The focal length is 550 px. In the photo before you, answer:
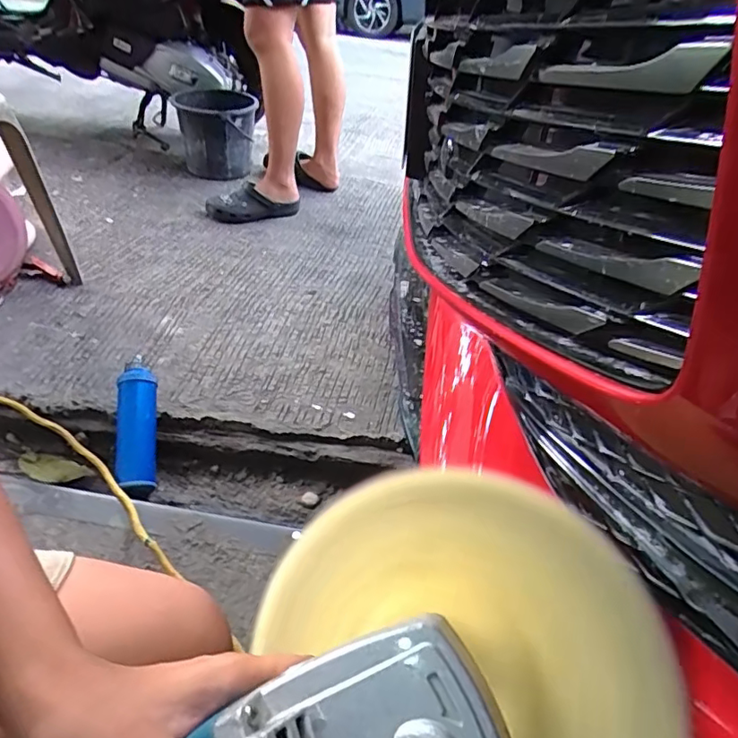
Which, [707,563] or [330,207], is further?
[330,207]

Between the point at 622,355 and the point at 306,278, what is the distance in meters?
1.115

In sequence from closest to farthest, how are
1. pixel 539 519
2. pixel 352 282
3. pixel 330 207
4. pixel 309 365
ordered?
pixel 539 519 → pixel 309 365 → pixel 352 282 → pixel 330 207

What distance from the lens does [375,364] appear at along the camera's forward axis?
1.080 m

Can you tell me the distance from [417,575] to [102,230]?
56.28 inches

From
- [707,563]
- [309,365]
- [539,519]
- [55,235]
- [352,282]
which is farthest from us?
[352,282]

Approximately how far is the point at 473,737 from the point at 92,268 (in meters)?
1.326

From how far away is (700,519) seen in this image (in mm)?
265

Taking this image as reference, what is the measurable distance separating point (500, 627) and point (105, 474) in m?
0.727

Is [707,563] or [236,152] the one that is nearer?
[707,563]

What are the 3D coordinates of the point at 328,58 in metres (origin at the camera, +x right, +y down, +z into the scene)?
(-0.105, -0.797, 1.419)

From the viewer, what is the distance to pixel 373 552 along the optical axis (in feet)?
1.109

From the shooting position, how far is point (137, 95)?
2.187 m

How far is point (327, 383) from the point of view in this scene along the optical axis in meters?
1.034

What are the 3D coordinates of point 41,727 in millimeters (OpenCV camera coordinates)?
(-142, 156, 240)

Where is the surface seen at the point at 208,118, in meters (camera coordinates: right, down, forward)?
(-0.472, -0.735, 1.622)

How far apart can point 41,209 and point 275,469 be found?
2.487 feet

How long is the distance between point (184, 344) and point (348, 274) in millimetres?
476

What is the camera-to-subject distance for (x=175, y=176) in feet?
5.728

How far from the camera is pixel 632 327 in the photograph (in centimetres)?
27.1

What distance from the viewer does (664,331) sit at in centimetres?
25.4

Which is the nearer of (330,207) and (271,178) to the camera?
(271,178)

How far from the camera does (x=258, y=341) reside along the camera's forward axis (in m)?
1.123
